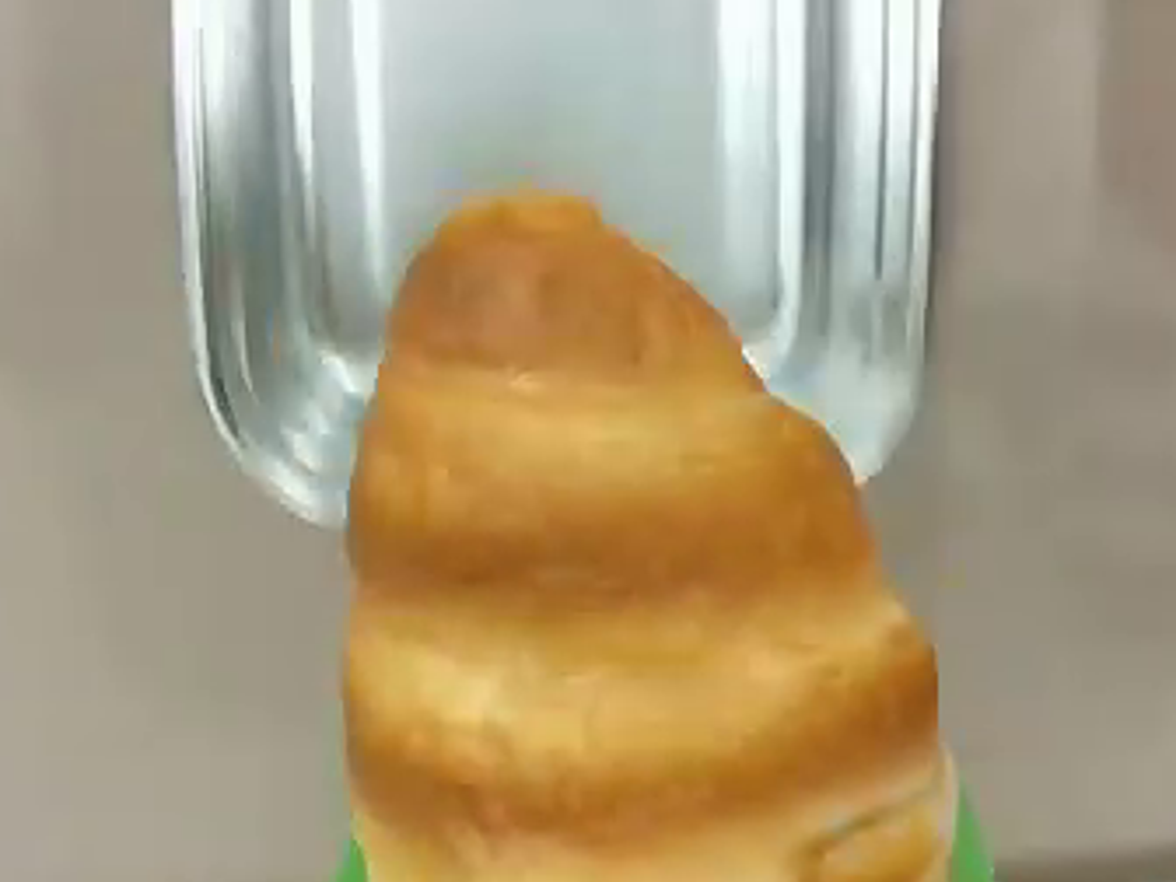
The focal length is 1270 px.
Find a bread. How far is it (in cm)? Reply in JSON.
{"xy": [652, 775], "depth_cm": 9.8}
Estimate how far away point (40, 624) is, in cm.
27.0
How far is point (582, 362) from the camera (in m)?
0.10
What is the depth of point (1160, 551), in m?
0.30
